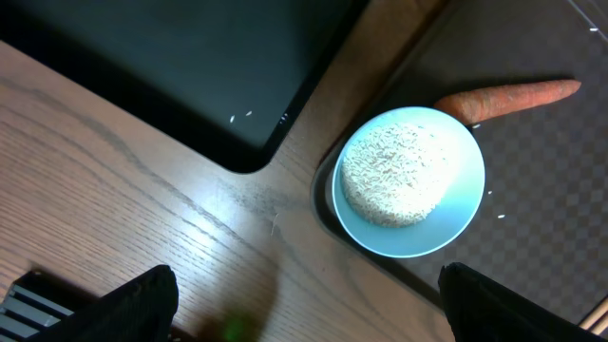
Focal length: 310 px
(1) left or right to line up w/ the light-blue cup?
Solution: Right.
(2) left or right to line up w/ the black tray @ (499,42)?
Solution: Right.
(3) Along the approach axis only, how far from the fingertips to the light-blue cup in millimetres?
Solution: 139 millimetres.
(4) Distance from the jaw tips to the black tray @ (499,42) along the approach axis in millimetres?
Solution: 215 millimetres.
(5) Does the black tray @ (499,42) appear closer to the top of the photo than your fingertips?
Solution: Yes.
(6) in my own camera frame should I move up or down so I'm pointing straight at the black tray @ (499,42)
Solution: Up.
